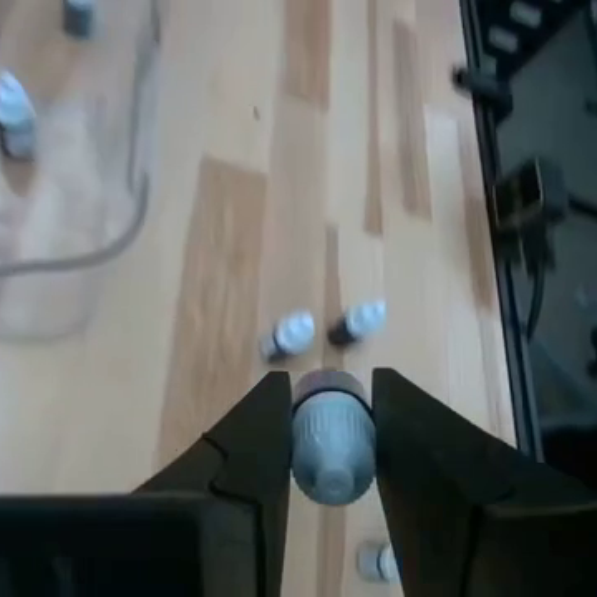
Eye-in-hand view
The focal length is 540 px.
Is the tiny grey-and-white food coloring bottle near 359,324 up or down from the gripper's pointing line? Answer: down
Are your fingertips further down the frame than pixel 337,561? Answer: no
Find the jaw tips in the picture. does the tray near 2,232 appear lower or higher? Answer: higher
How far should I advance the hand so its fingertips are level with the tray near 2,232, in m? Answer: 0.183
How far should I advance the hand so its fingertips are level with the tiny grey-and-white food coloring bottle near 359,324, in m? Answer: 0.188
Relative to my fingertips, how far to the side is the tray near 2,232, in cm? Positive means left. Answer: 16.3
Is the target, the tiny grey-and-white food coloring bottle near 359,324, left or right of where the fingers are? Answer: right
